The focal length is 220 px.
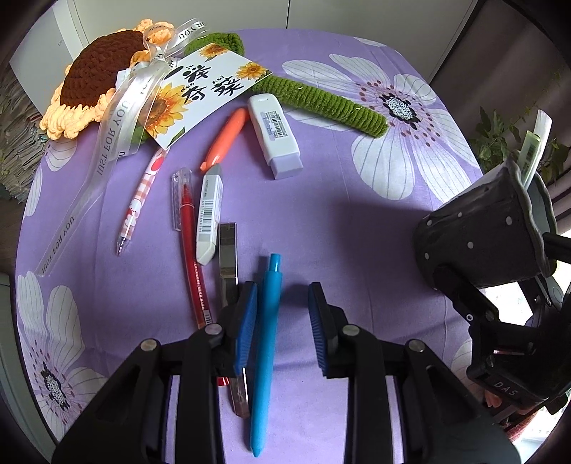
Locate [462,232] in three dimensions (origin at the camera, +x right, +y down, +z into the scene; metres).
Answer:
(0.098, -0.001, 0.094)

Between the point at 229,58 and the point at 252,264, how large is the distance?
0.179m

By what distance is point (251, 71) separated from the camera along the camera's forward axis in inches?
5.67

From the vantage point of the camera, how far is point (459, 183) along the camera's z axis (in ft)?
0.556

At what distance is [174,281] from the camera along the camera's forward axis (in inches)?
4.74

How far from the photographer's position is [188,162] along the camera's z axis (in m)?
0.146

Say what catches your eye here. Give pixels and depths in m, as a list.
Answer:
- purple cloth (357, 232): 0.141 m
- blue pen (266, 342): 0.109 m

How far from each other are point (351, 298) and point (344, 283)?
0.035ft

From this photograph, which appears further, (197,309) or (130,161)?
(130,161)

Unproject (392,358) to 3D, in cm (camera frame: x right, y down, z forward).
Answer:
(3.8, 4.4, 6.2)

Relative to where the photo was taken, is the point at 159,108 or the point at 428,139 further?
the point at 428,139

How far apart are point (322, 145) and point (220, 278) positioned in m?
0.123

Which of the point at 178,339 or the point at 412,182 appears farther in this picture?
the point at 412,182

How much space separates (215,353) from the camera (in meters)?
0.068

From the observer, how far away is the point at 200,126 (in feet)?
0.514

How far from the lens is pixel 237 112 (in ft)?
0.496

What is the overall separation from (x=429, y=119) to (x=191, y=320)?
0.307 meters

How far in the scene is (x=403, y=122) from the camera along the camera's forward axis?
184 millimetres
